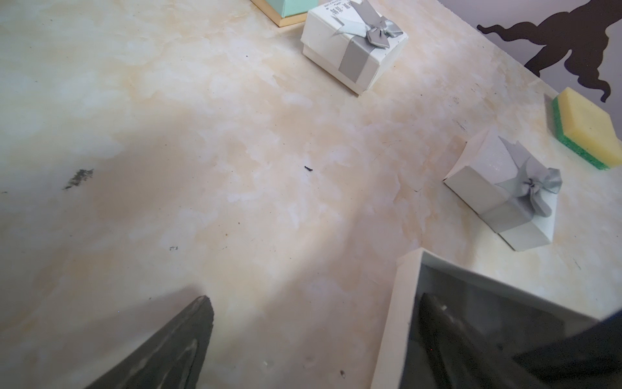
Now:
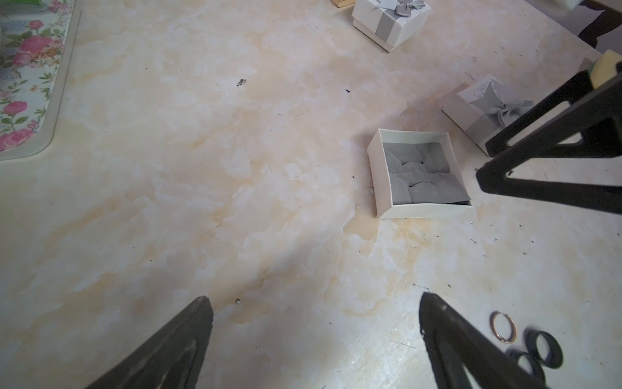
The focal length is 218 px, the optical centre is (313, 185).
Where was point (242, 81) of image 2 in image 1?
[82, 174]
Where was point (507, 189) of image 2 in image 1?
moved
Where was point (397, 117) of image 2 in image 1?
[390, 207]
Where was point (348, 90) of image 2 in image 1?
[309, 168]
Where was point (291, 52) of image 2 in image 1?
[201, 101]
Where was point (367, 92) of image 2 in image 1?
[339, 166]
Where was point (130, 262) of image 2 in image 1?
out of view
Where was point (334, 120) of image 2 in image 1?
[292, 237]
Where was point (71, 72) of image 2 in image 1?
out of view
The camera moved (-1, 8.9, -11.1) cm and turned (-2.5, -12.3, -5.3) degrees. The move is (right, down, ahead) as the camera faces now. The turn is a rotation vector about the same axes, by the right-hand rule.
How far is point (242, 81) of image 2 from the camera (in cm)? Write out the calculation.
In image 1: (82, 174)
Lens distortion: small
Corrected for the turn = (82, 174) rotated by (2.5, 12.3, 5.3) degrees = (165, 151)
Shift in x = 165 - 242 = -77 px
Pixels from centre = 165 - 313 = -148 px
Depth = (focal length × move right - pixels from centre × move ahead) / shift = (218 × (-1) - (-148) × (-11.1)) / (-77) = (-218 - 1642.8) / (-77) = -1860.8 / (-77) = 24.2 cm
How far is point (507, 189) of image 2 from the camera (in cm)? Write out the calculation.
In image 1: it moved, so can't triangulate
Depth by eye ≈ 13.7 cm
